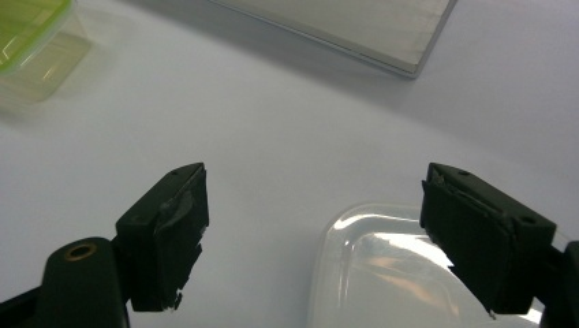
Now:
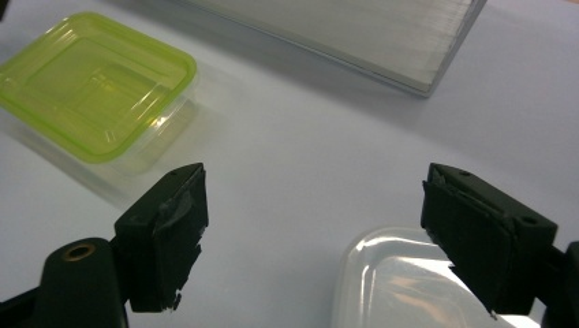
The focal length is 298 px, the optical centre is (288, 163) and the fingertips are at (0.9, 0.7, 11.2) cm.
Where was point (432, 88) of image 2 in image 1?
[418, 68]
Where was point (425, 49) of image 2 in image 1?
[412, 30]
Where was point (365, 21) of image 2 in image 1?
[351, 2]
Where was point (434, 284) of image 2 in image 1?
[416, 262]
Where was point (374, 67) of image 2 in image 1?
[361, 49]
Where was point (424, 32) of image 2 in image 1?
[411, 12]
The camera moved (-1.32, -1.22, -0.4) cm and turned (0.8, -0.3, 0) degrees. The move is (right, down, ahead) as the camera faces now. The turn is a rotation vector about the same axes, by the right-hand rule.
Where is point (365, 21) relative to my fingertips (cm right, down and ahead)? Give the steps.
Same point in image 1: (351, 2)
Lens distortion: small
With the camera's turn undone = (351, 2) rotated by (-0.8, 0.3, 0) degrees = (352, 7)
Disparity in y = 7 - 21 = -14 px
Pixels from centre = 7 - 163 = -156 px
Depth = (focal length * move down - pixels from centre * move ahead) / disparity = (298 * (-1.22) - (-156) * (-0.4)) / (-14) = (-363.56 - 62.4) / (-14) = -425.96 / (-14) = 30.4 cm
Right of the camera = (x - centre x) * depth / focal length = (365 - 288) * 30.4 / 298 = 7.9 cm
Down from the camera = (y - centre y) * depth / focal length = (21 - 163) * 30.4 / 298 = -14.5 cm
From the fingertips = (right, down, depth) - fingertips = (7.9, -14.5, 30.4) - (0.9, 0.7, 11.2) = (7.0, -15.2, 19.2) cm
Between the fingers? no
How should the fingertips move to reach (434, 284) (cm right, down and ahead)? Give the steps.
Same point in image 1: (416, 262)
Lens distortion: small
With the camera's turn undone = (416, 262) rotated by (-0.8, 0.3, 0) degrees = (418, 267)
Disparity in y = 267 - 284 = -17 px
Pixels from centre = 267 - 163 = 104 px
Depth = (focal length * move down - pixels from centre * move ahead) / disparity = (298 * (-1.22) - 104 * (-0.4)) / (-17) = (-363.56 - (-41.6)) / (-17) = -321.96 / (-17) = 18.9 cm
Right of the camera = (x - centre x) * depth / focal length = (434 - 288) * 18.9 / 298 = 9.3 cm
Down from the camera = (y - centre y) * depth / focal length = (284 - 163) * 18.9 / 298 = 7.7 cm
From the fingertips = (right, down, depth) - fingertips = (9.3, 7.7, 18.9) - (0.9, 0.7, 11.2) = (8.4, 7.0, 7.7) cm
Between the fingers? no
